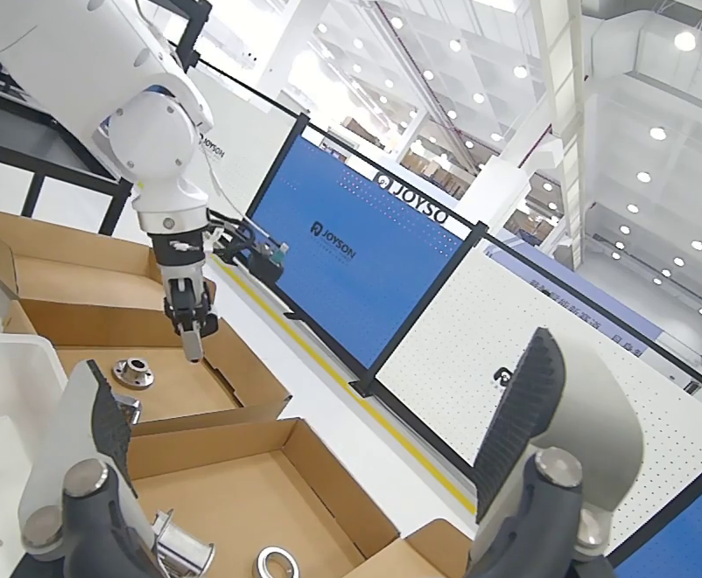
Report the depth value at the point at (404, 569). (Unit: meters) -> 0.419m
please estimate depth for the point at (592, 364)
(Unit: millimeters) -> 88mm
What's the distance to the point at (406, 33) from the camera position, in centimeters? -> 501.3cm
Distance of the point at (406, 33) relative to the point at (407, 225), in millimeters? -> 4831mm
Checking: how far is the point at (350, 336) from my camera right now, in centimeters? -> 110.3cm
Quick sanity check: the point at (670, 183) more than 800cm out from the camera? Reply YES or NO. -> NO
